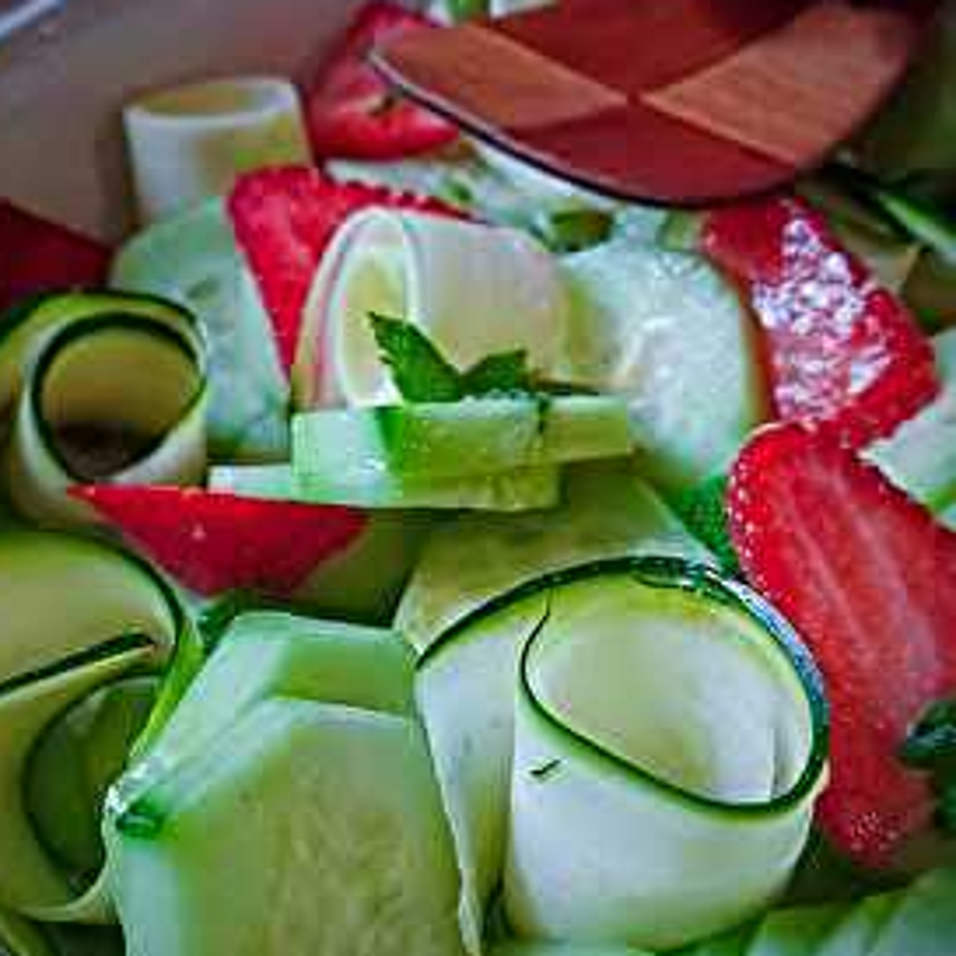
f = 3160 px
1. Tell me how far into the scene the surface at (656, 712) sits, measured from the camera. In centimetres, please. A rough figure will do. Leave out the unit.
35
2. So which is further, the red strawberry piece at (225, 534) or the surface at (418, 912)?
red strawberry piece at (225, 534)
3. What's the distance from my viewpoint to the mint leaf at (439, 372)? In centimetres, please. A rough figure will do. Leave out the unit.
40
4. So how far away from us is the surface at (292, 929) in this picture? In centimetres, please. A rough figure will do. Leave out the unit.
33
5. Report the point-to-point distance between the red strawberry piece at (225, 534) and the cucumber ribbon at (625, 754). In centimetres, please. A rough figure will do. Leave out the unit.
7
